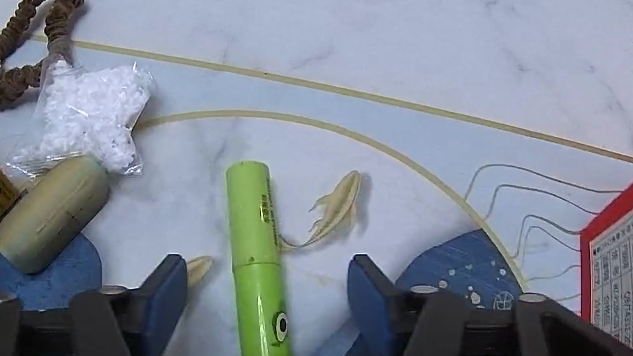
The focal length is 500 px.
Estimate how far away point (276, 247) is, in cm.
17.1
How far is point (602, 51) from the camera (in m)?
0.241
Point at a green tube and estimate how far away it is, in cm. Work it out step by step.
Location: (251, 221)
Endpoints: (233, 276), (280, 270)
Apparent size = √((280 − 233)² + (276 − 270)²) = 47 px
Actual size ≈ 1.6 cm
Depth = focal length × actual size / apparent size = 500 × 1.6 / 47 = 17.0 cm
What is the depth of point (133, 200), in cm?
19.4
